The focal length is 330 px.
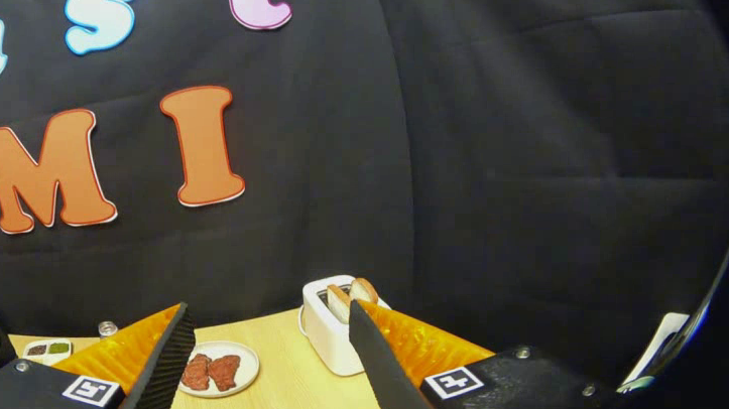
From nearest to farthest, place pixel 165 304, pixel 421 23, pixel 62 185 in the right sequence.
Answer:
pixel 62 185, pixel 165 304, pixel 421 23

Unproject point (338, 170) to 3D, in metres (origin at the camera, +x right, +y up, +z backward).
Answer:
(-0.071, 0.105, -0.882)

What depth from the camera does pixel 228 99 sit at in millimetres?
677

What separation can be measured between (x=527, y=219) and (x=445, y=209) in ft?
0.901

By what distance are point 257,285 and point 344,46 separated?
2.635ft

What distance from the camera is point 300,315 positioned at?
2.521 ft

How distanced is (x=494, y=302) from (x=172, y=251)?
0.889 metres

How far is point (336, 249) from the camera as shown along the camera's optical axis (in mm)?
943

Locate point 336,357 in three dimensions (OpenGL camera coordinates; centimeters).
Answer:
(-2.9, -31.7, -53.3)

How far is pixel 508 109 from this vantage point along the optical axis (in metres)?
0.708

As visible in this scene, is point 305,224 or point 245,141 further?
point 305,224

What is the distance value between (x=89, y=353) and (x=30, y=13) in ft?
3.069

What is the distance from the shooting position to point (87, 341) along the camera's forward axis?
571 millimetres

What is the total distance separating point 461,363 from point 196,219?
0.751 metres

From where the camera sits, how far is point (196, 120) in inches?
25.46

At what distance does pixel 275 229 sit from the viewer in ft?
2.720

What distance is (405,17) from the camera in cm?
83.8

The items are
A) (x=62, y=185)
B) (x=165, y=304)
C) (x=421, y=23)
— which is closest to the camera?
(x=62, y=185)

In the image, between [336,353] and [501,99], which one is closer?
[336,353]

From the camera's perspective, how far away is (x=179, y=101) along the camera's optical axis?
613 mm

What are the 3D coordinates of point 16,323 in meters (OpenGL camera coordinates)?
(-0.963, -0.493, -0.467)

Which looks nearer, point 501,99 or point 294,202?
point 501,99

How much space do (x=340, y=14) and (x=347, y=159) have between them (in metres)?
0.485
